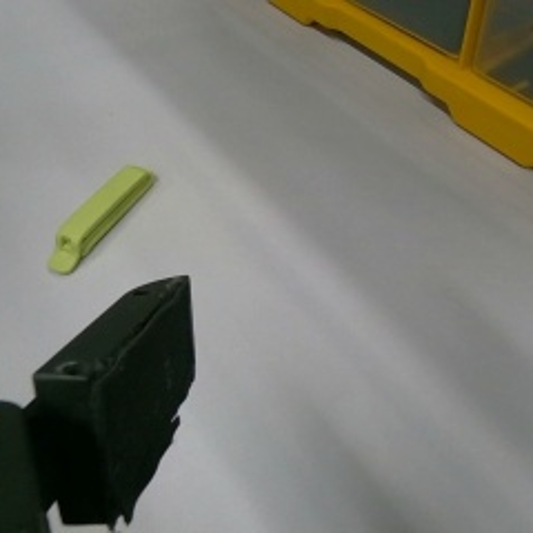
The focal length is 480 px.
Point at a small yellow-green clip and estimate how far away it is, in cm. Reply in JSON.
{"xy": [98, 218], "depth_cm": 22.3}
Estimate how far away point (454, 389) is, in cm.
17.9
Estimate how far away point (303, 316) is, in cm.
20.0
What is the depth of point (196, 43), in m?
0.338
